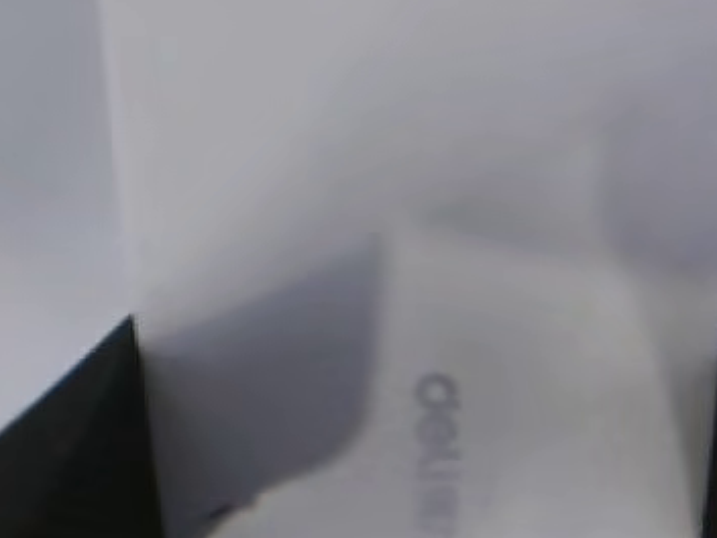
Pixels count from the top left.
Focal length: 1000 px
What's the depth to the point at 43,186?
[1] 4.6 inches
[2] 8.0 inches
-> [2] 8.0 inches
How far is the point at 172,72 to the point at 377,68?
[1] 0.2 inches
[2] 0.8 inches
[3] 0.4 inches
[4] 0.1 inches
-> [2] 0.8 inches
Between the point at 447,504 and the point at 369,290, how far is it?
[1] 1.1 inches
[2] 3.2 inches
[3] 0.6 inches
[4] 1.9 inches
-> [1] 1.1 inches
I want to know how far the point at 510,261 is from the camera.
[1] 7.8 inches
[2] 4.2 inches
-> [2] 4.2 inches
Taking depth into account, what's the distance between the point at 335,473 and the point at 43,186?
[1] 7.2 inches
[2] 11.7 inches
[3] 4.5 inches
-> [3] 4.5 inches
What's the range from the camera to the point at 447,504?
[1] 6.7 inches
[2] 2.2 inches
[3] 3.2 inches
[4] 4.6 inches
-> [4] 4.6 inches
